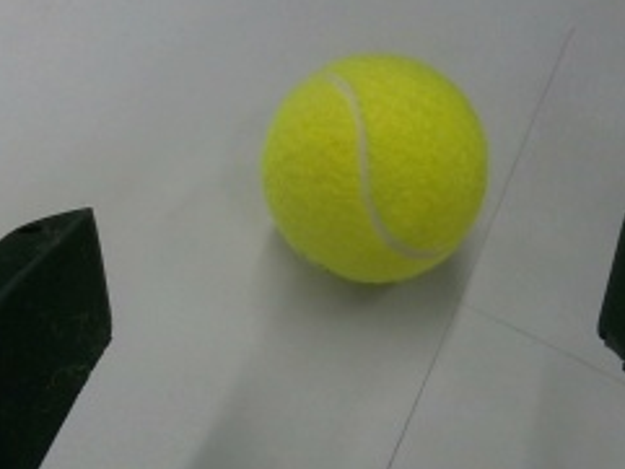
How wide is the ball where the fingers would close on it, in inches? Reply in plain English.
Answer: The true width of the ball is 2.5 inches.
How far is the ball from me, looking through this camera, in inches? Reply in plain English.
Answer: The ball lies at roughly 5.5 inches from the camera.
